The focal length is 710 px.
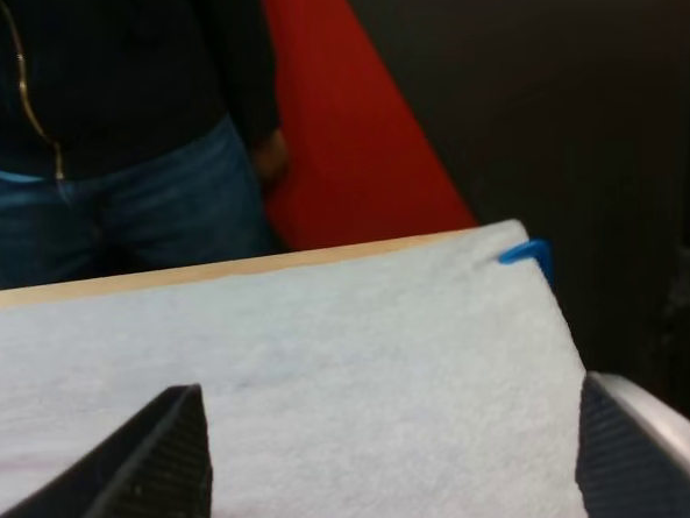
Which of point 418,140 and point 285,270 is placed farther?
point 418,140

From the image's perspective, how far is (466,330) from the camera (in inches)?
25.53

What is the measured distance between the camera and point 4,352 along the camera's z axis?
731 millimetres

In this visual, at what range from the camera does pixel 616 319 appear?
44.27 inches

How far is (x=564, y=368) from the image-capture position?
1.930 ft

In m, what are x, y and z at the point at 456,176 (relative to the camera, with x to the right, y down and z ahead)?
(0.158, -0.117, 1.002)

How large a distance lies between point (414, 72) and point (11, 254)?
0.55m

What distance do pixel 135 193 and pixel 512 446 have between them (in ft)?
1.79

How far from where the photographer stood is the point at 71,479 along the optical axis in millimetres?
82

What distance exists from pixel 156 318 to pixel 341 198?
0.37m

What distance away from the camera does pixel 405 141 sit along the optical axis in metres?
0.97

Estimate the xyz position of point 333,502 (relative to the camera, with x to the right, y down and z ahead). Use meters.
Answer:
(-0.008, 0.174, 0.505)

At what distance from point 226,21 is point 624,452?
2.661 feet

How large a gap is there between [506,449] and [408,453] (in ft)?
0.24

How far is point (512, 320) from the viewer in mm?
650

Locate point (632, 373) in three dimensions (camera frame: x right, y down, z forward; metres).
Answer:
(0.479, 0.190, 1.179)

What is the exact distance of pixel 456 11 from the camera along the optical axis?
2.879 feet

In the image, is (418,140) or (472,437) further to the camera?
(418,140)

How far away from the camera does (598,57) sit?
908mm

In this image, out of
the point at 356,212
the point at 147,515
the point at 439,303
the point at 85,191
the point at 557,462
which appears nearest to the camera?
the point at 147,515

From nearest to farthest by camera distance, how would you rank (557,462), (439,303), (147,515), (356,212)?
1. (147,515)
2. (557,462)
3. (439,303)
4. (356,212)

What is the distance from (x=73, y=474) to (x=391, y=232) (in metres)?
0.98
